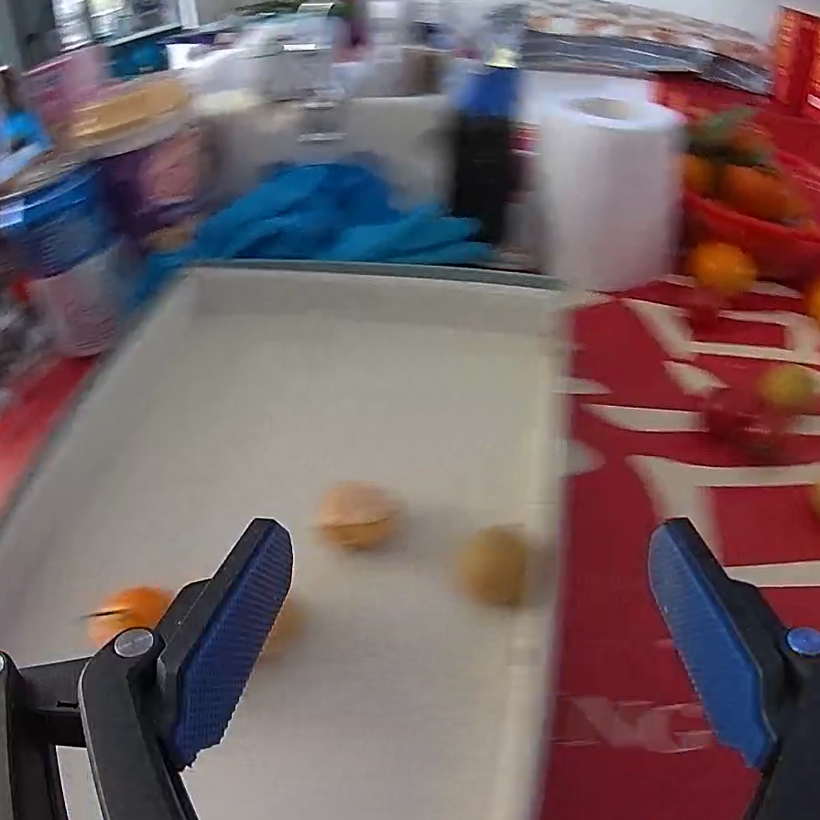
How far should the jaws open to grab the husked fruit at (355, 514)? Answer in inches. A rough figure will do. 1 inch.
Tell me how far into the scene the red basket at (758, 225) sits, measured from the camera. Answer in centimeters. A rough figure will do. 28 centimeters.
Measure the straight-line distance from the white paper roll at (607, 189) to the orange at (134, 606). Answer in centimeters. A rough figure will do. 28 centimeters.
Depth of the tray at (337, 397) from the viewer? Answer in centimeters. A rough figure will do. 25 centimeters.
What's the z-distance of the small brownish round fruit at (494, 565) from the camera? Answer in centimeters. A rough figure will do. 17 centimeters.
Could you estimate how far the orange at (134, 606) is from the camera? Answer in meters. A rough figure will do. 0.15 meters.
